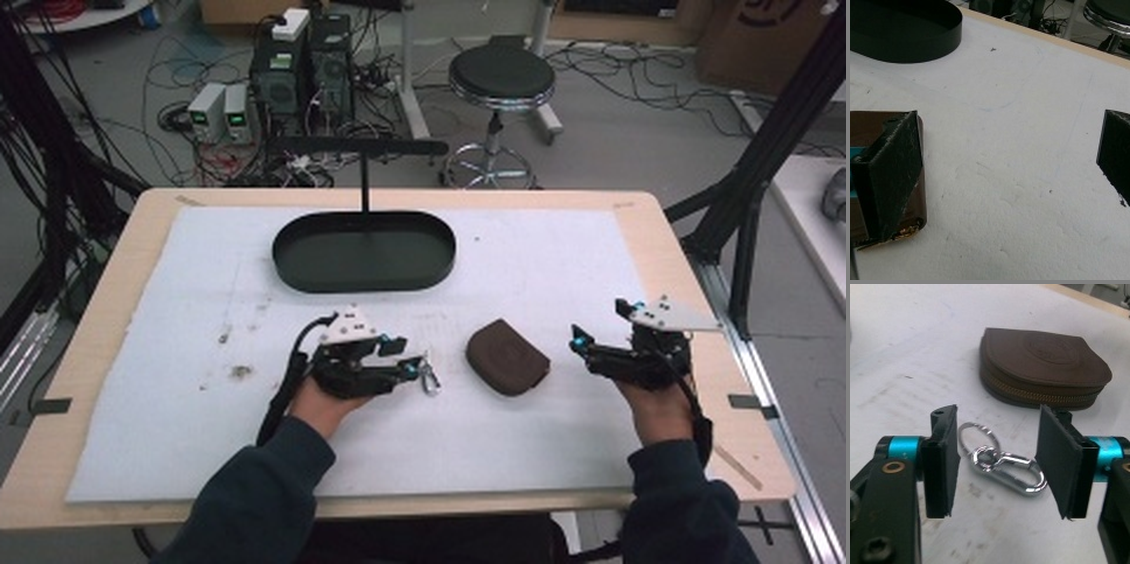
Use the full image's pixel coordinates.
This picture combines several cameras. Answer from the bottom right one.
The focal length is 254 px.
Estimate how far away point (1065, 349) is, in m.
0.22
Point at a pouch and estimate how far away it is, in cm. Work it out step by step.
Position in the image: (1044, 366)
Opposite edges: (980, 363), (1111, 376)
Size in the image = sqrt((1111 - 980)**2 + (376 - 363)**2) = 132 px
Actual size ~ 10.8 cm
Depth = focal length * actual size / size in the image = 254 * 10.8 / 132 = 20.8 cm
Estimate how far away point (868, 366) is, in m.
0.21
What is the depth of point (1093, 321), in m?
0.35
